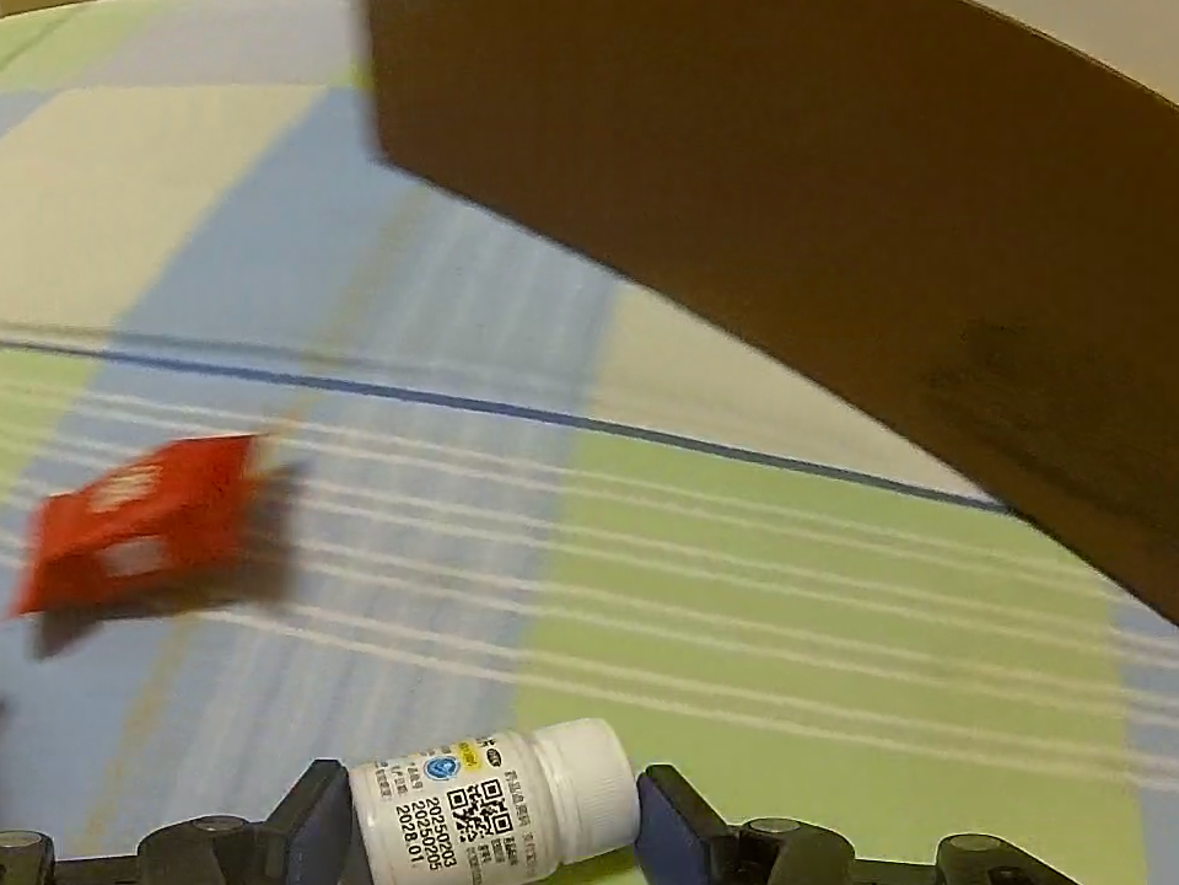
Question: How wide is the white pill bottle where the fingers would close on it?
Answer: approx. 2.3 cm

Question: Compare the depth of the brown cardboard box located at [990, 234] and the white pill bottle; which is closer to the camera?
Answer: the white pill bottle

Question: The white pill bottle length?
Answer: approx. 4.2 cm

